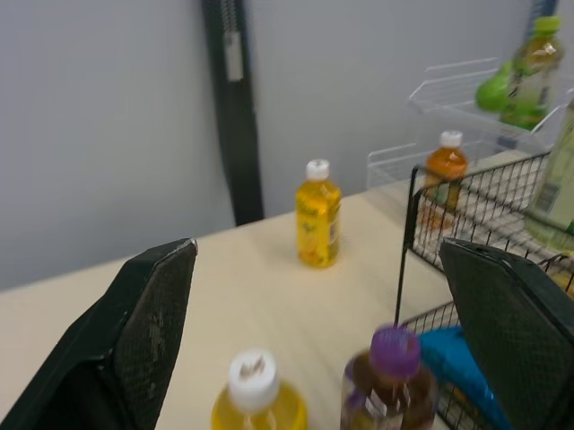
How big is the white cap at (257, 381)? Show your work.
Physical size ~ 3.0 cm
Edge pixels: (229, 381), (279, 381)
Size in pixels = 279 - 229 = 50 px
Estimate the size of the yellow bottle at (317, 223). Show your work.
Physical size ~ 15.4 cm
Edge pixels: (317, 159), (317, 266)
Size in pixels = 266 - 159 = 107 px
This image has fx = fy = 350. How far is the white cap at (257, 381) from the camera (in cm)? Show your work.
Depth = focal length * physical size / size in pixels = 350 * 3.0 / 50 = 21.0 cm
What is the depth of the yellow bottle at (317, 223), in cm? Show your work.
Depth = focal length * physical size / size in pixels = 350 * 15.4 / 107 = 50.4 cm
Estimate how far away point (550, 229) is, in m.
0.27
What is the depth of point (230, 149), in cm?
70.3
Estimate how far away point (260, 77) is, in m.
0.68
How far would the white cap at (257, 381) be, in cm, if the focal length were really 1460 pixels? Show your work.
Depth = focal length * physical size / size in pixels = 1460 * 3.0 / 50 = 87.6 cm
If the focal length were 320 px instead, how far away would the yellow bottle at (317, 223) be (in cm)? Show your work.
Depth = focal length * physical size / size in pixels = 320 * 15.4 / 107 = 46.1 cm
